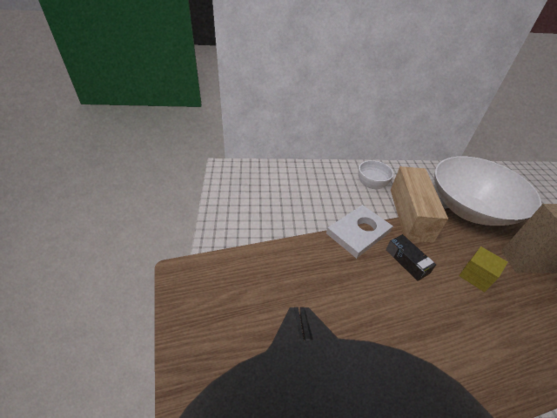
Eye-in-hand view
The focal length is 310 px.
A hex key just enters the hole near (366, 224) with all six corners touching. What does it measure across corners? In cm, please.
Around 2.5cm
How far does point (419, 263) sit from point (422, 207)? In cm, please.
Around 7.0cm
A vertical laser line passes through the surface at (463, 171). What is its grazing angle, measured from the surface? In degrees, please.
Around 37 deg
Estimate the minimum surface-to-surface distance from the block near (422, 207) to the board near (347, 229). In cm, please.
Around 1.6cm
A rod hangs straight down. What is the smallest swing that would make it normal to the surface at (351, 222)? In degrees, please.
Around 0 deg
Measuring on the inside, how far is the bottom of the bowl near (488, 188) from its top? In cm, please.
Around 4.3cm
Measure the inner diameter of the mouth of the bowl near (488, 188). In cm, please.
Around 12.5cm
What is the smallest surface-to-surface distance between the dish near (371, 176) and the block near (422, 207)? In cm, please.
Around 0.5cm
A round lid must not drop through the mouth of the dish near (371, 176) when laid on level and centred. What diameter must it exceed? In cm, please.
Around 4.8cm
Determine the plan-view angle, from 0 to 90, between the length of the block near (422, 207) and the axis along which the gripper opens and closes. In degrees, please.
Around 86 deg
